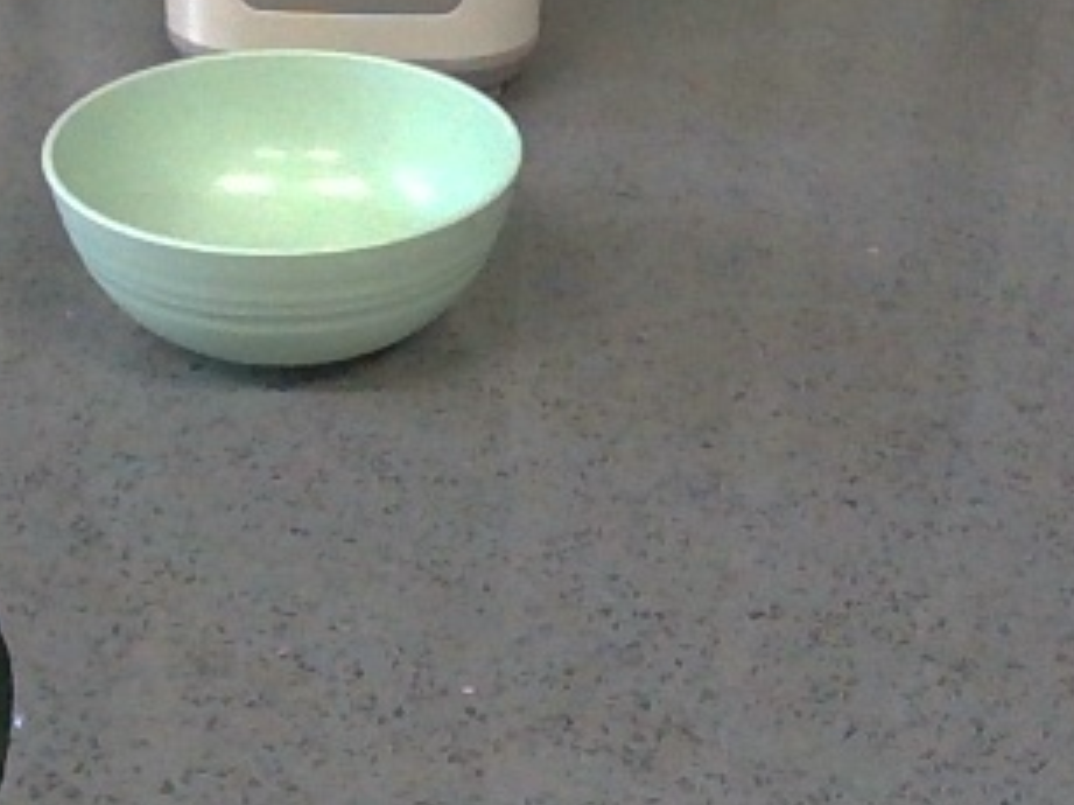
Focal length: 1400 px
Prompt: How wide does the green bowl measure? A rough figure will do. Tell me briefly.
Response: About 12 centimeters across.

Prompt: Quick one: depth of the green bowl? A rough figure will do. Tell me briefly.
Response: Close to 46 centimeters.

